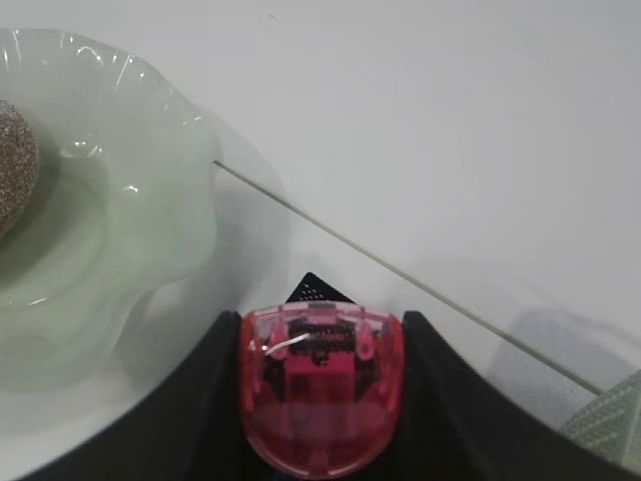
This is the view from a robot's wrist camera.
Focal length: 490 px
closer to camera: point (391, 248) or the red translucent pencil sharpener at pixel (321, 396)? The nearer one is the red translucent pencil sharpener at pixel (321, 396).
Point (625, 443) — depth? The depth is 17.8 cm.
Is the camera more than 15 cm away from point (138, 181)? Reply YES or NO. YES
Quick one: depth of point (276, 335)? Point (276, 335) sits about 10.7 cm away.
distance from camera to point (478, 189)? Somewhere near 36.3 cm.
